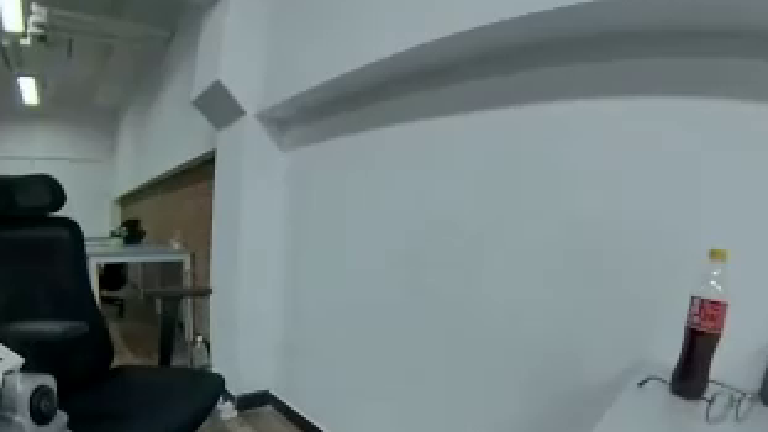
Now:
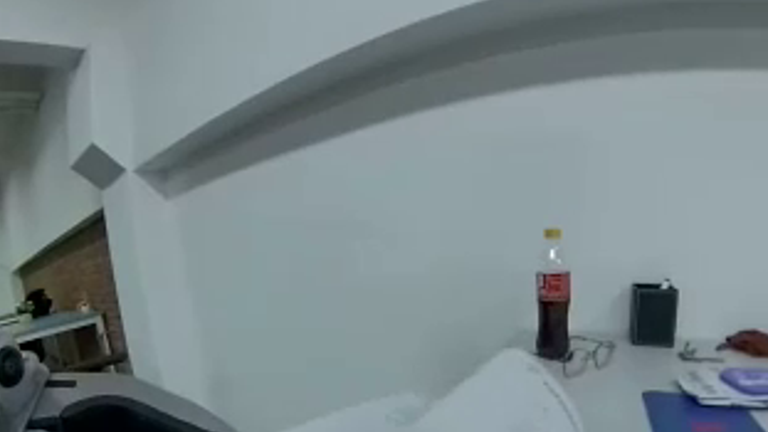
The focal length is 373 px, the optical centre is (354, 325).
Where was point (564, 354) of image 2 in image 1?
[703, 395]
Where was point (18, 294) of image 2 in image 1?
[115, 220]
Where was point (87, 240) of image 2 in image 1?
[193, 180]
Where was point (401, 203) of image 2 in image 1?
[537, 194]
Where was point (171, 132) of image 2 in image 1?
[301, 81]
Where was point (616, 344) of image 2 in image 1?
[751, 400]
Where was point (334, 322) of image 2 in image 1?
[431, 308]
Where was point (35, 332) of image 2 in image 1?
[123, 256]
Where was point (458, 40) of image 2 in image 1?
[631, 34]
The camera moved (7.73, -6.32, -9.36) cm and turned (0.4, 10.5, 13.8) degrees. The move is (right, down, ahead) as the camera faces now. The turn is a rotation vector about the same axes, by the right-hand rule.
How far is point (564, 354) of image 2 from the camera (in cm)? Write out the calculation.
Match in image 1: (703, 395)
Lens distortion: too large to triangulate
Estimated depth ≈ 67.7 cm
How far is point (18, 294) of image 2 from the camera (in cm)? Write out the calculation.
Match in image 1: (115, 220)
Lens distortion: too large to triangulate
Estimated depth ≈ 428.1 cm
